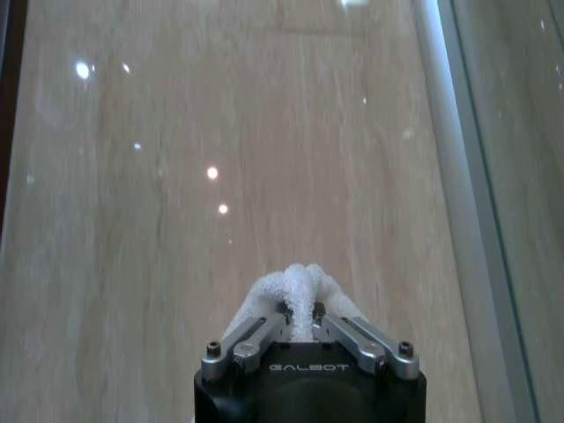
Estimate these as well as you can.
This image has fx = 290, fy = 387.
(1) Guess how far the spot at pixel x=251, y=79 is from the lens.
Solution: 38.7 cm
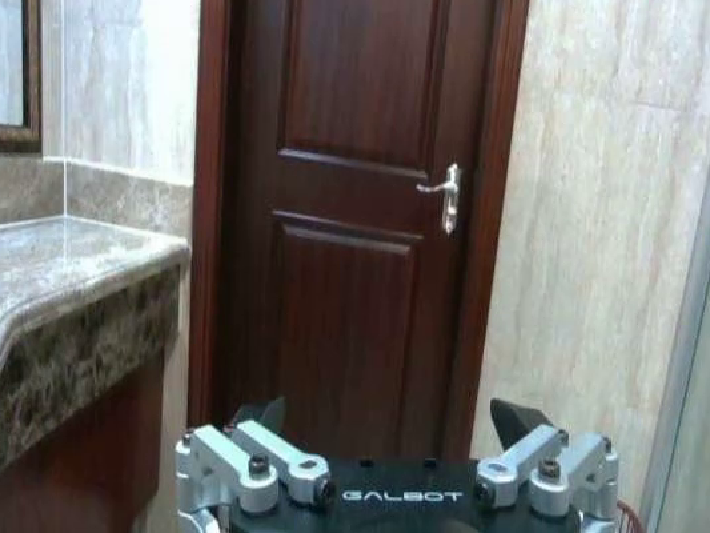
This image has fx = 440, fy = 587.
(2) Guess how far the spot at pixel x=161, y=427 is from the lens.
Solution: 136.4 cm
